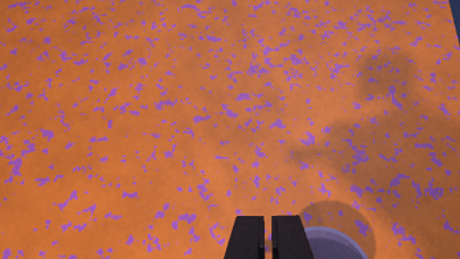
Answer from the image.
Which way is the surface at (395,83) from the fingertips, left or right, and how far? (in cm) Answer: 16.1 centimetres right
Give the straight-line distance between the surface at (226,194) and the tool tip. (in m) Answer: 0.330 metres
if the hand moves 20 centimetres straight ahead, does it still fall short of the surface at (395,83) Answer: yes
